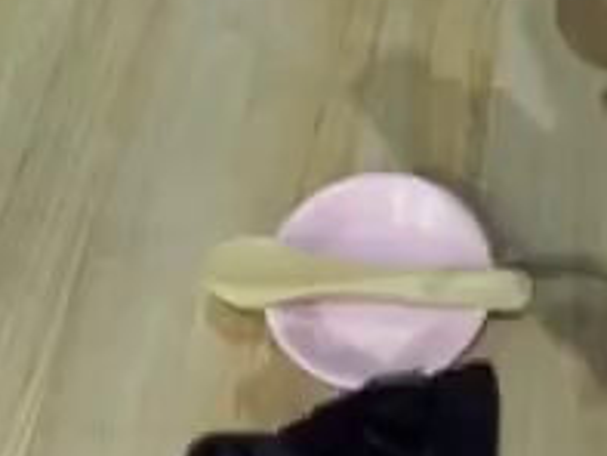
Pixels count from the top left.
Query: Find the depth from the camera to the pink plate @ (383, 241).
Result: 39 cm or so.
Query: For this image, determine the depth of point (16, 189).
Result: Point (16, 189) sits about 44 cm away.
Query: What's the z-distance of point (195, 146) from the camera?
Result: Maybe 43 cm.
